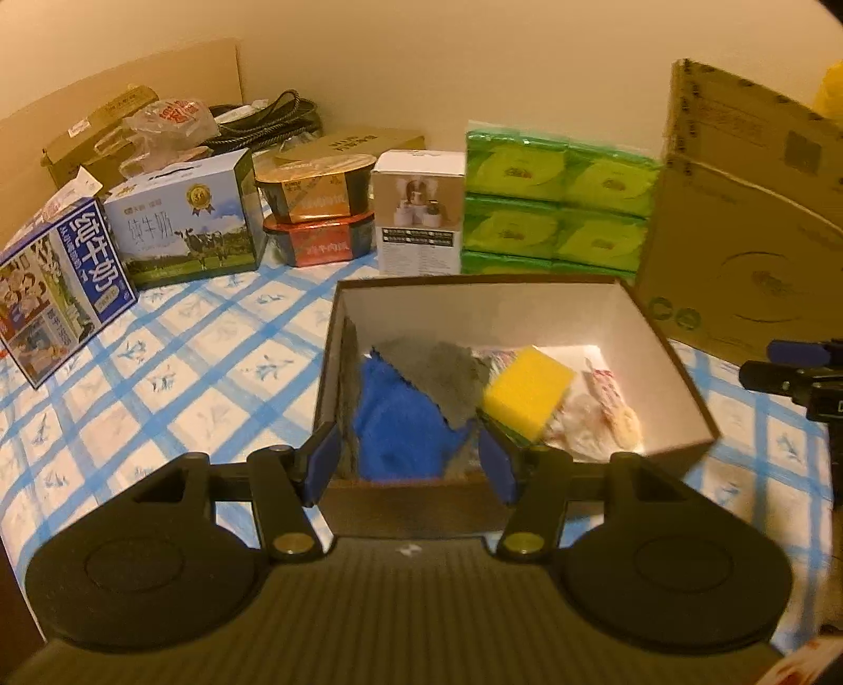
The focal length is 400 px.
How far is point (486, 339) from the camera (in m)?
0.485
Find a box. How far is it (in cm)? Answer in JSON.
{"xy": [183, 222], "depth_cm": 58.5}
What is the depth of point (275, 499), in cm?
7.5
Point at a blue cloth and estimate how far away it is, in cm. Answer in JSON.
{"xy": [405, 436], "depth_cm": 33.8}
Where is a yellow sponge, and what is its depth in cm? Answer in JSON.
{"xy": [525, 395], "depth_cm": 38.1}
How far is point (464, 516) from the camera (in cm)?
28.3
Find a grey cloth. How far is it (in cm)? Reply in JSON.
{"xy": [440, 369], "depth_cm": 36.8}
